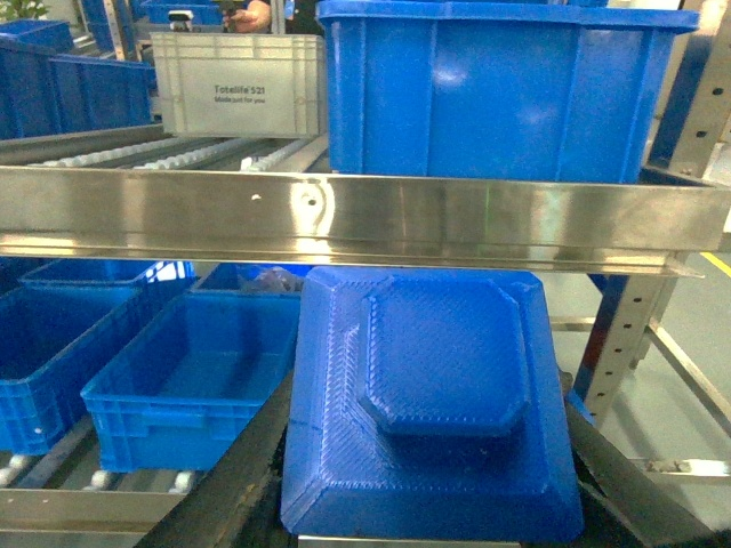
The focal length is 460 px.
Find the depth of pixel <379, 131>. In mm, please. Around 465 mm
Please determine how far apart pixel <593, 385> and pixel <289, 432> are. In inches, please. Around 33.5 in
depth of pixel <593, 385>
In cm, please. Around 80.6 cm
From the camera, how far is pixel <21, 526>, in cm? Around 76.8 cm
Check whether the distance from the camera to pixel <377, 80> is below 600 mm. Yep
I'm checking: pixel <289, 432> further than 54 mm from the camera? Yep
